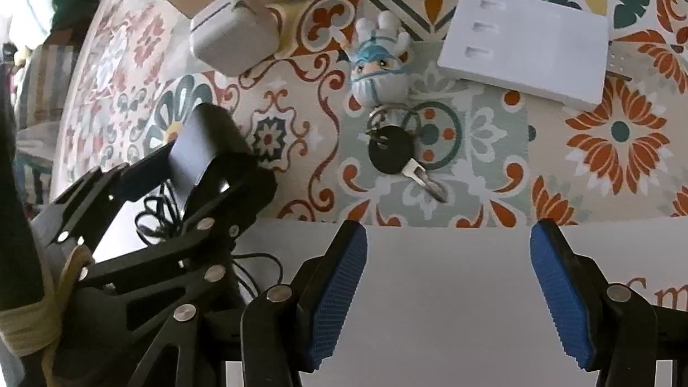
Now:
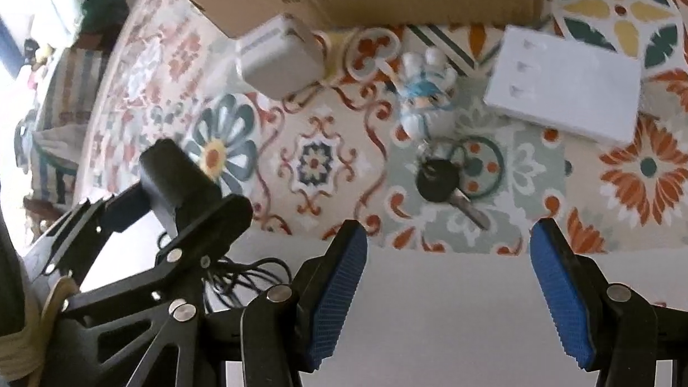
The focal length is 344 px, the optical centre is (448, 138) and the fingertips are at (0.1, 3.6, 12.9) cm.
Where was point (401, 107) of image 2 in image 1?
[352, 74]
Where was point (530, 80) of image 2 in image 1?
[488, 40]
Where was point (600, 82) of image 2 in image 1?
[564, 41]
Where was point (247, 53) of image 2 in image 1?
[198, 29]
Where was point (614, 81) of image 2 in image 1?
[580, 38]
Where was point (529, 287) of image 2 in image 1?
[493, 263]
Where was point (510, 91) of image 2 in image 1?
[466, 52]
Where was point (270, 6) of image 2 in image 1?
out of view
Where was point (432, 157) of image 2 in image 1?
[384, 125]
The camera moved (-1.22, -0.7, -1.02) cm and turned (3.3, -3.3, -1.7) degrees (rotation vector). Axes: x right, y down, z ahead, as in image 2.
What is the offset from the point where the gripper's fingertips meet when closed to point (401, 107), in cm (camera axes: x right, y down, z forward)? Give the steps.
Match in image 1: (352, 74)
Lens distortion: too large to triangulate
Depth ≈ 18.8 cm
Right of the camera = (x - centre x) * depth / focal length = (401 - 448) * 18.8 / 344 = -2.6 cm
Down from the camera = (y - centre y) * depth / focal length = (107 - 138) * 18.8 / 344 = -1.7 cm
Offset = (right, down, depth) - fingertips = (-2.6, -1.7, 18.8) - (0.1, 3.6, 12.9) = (-2.7, -5.3, 5.9) cm
Between the fingers? no
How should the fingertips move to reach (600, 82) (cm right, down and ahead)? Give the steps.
Match in image 1: (564, 41)
Lens distortion: too large to triangulate
Depth ≈ 15.6 cm
Right of the camera ≈ 7.5 cm
Down from the camera ≈ -2.8 cm
Offset = (right, down, depth) - fingertips = (7.5, -2.8, 15.6) - (0.1, 3.6, 12.9) = (7.4, -6.4, 2.7) cm
Between the fingers? no
